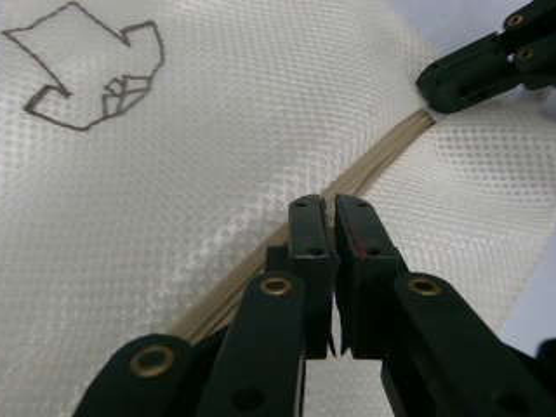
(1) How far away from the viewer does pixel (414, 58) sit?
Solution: 19 centimeters
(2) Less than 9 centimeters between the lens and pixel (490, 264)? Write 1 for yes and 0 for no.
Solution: 0
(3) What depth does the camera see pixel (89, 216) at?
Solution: 12 centimeters
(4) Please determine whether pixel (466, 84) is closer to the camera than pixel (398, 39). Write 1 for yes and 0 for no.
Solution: 1
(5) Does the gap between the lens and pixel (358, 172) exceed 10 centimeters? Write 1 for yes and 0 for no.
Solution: 1
